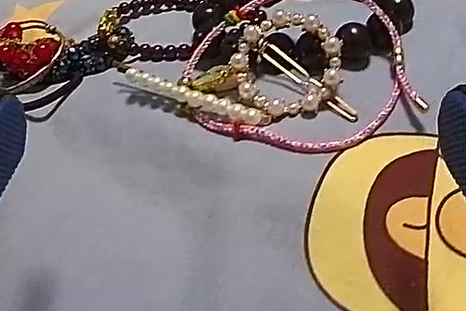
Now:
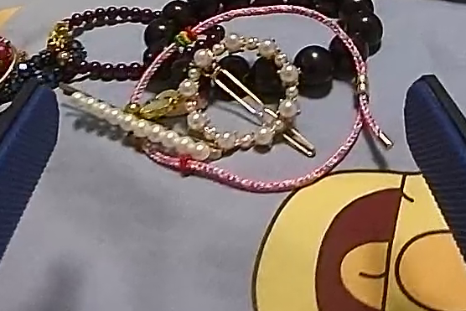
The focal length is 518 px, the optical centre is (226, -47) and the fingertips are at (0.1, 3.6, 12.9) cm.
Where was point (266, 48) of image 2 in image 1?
[311, 23]
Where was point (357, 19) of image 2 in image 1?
[390, 1]
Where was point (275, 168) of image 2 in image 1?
[321, 132]
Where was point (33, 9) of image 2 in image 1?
[79, 0]
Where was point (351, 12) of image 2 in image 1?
out of view
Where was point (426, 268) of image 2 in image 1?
[463, 220]
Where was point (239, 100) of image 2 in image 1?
[286, 72]
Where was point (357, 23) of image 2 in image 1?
[390, 4]
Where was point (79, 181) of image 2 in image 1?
[134, 150]
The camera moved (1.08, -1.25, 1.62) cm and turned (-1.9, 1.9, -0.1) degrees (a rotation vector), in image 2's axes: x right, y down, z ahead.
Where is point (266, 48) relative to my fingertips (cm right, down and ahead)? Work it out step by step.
Same point in image 1: (311, 23)
Lens distortion: small
Without the rotation = (311, 23) rotated by (1.9, -1.9, 0.1) degrees = (293, 5)
Parallax in y = 5 - 48 = -43 px
Pixels from centre = 5 - (-47) = 52 px
Depth = (focal length * move down - pixels from centre * move ahead) / parallax = (518 * (-1.25) - 52 * 1.62) / (-43) = (-647.5 - 84.24) / (-43) = -731.74 / (-43) = 17.0 cm
Right of the camera = (x - centre x) * depth / focal length = (266 - 226) * 17.0 / 518 = 1.3 cm
Down from the camera = (y - centre y) * depth / focal length = (48 - (-47)) * 17.0 / 518 = 3.1 cm
From the fingertips = (right, down, depth) - fingertips = (1.3, 3.1, 17.0) - (0.1, 3.6, 12.9) = (1.2, -0.5, 4.1) cm
If I closed now, would that point be between the fingertips? no
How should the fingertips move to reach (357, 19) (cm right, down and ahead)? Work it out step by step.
Same point in image 1: (390, 1)
Lens distortion: small
Without the rotation = (390, 1) rotated by (1.9, -1.9, 0.1) degrees = (371, -16)
Parallax in y = -16 - 19 = -35 px
Pixels from centre = -16 - (-47) = 31 px
Depth = (focal length * move down - pixels from centre * move ahead) / parallax = (518 * (-1.25) - 31 * 1.62) / (-35) = (-647.5 - 50.22) / (-35) = -697.72 / (-35) = 19.9 cm
Right of the camera ~ 5.2 cm
Down from the camera ~ 2.6 cm
From the fingertips = (right, down, depth) - fingertips = (5.2, 2.6, 19.9) - (0.1, 3.6, 12.9) = (5.1, -1.0, 7.0) cm
If I closed now, would that point be between the fingertips? no
